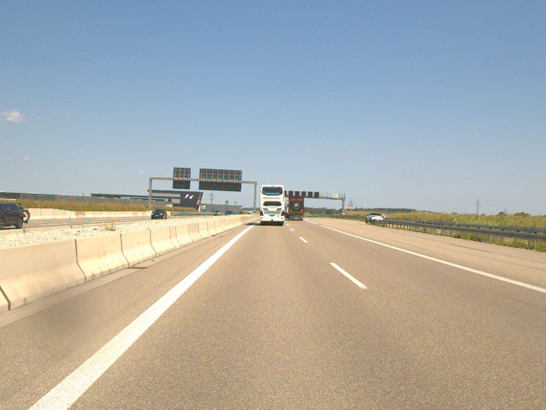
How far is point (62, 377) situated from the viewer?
5.54 metres

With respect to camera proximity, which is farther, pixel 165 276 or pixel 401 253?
pixel 401 253

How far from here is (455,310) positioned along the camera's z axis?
30.9ft

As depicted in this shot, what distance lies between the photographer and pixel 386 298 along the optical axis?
1073 centimetres

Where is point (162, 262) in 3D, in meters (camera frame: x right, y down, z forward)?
(-3.13, 1.57, 17.20)

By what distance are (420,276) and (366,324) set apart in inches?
262

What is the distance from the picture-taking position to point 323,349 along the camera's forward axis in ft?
22.1

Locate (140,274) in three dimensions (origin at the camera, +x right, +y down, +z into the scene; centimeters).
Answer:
(-309, 154, 1412)

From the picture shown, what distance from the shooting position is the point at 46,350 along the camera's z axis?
6.53 m

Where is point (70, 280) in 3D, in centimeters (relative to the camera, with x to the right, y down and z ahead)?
(-383, 137, 1148)

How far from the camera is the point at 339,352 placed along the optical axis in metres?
6.60

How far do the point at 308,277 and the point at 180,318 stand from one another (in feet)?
19.8

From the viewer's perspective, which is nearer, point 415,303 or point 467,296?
point 415,303

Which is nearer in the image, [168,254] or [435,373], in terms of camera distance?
[435,373]

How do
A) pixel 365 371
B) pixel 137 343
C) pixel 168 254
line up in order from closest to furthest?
1. pixel 365 371
2. pixel 137 343
3. pixel 168 254

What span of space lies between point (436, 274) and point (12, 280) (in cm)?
962

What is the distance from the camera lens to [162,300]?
33.2ft

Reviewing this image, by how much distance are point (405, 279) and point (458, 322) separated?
17.6 ft

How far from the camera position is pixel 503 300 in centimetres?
1051

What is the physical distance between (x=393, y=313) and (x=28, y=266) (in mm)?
5962

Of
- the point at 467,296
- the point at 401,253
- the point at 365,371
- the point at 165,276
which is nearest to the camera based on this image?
the point at 365,371

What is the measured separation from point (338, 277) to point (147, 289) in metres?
4.62

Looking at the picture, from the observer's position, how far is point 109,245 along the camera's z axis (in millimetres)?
14736
